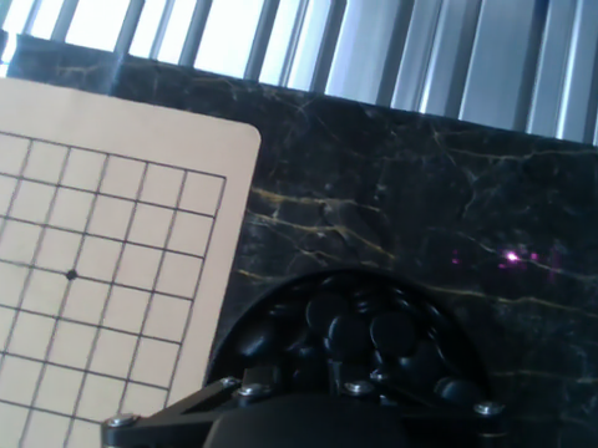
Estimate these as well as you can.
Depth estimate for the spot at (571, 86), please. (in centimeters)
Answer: 32.9 centimeters
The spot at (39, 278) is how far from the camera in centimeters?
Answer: 31.5 centimeters
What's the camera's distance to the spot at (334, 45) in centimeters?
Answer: 33.9 centimeters
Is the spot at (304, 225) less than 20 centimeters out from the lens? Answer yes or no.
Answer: no
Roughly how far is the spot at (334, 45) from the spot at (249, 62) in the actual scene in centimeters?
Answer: 5.2 centimeters
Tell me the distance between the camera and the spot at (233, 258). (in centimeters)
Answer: 31.4 centimeters
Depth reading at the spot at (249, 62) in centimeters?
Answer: 33.9 centimeters
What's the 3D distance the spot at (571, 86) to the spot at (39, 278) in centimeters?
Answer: 32.3 centimeters
